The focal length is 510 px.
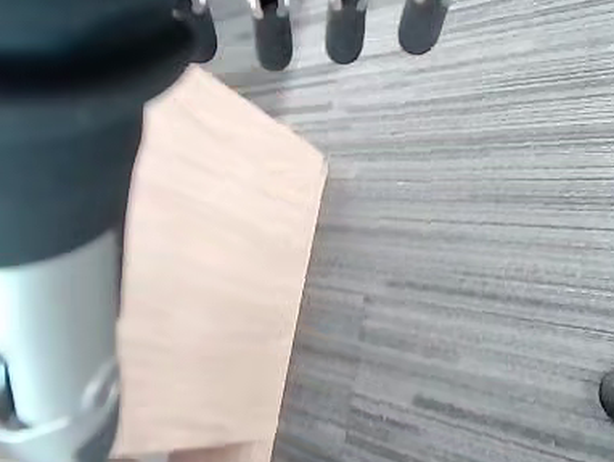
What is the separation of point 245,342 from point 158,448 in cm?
14.5

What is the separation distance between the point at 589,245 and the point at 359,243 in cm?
24.2

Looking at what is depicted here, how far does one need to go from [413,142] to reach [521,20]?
0.190 metres

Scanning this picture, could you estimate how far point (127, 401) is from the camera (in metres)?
0.427

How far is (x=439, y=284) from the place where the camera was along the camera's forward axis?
603 mm

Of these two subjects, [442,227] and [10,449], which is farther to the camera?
[442,227]

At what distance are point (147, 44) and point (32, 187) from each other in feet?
0.076

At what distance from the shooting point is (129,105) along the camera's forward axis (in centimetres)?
6.2

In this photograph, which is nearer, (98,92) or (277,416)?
(98,92)

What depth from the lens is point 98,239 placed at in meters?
0.078

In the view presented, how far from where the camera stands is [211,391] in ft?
1.731

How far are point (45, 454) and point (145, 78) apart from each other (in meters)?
0.080

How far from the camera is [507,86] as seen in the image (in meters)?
0.622

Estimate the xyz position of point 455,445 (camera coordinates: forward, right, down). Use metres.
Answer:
(0.570, 0.153, 0.223)

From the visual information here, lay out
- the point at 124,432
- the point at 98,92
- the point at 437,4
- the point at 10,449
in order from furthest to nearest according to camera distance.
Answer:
the point at 124,432, the point at 437,4, the point at 10,449, the point at 98,92

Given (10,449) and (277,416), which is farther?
(277,416)

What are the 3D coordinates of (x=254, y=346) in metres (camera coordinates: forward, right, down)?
(0.587, -0.061, 0.132)

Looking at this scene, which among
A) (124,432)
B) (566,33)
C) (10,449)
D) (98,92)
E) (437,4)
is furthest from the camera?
(566,33)

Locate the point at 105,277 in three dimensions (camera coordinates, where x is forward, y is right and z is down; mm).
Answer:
(85, -35, 8)

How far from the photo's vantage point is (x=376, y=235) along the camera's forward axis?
25.61 inches

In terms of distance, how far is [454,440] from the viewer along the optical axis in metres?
0.572

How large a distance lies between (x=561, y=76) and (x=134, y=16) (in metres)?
0.634

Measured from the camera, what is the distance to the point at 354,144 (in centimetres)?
71.0
